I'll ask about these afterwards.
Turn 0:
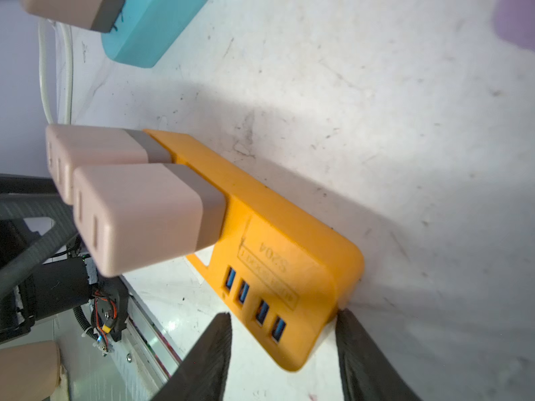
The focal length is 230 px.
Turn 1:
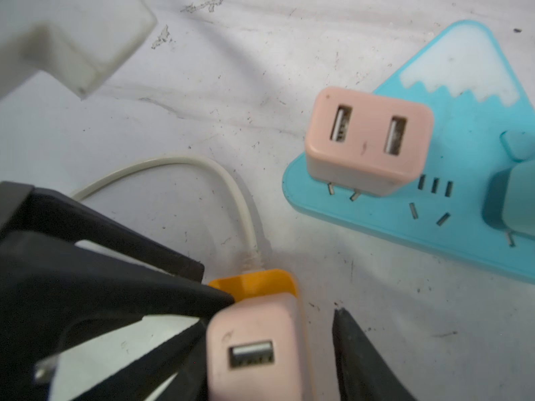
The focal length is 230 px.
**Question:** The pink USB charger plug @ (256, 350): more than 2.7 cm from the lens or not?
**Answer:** yes

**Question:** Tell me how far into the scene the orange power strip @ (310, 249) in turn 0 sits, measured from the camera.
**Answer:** Depth: 8.1 cm.

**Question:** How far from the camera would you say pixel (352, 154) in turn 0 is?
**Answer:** The depth is 9.6 cm.

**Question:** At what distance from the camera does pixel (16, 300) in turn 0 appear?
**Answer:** It's 25.7 cm away.

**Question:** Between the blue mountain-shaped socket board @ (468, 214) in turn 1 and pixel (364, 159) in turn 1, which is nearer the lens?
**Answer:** Pixel (364, 159) in turn 1.

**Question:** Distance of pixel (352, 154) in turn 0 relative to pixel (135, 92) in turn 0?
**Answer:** Approximately 22.7 cm.

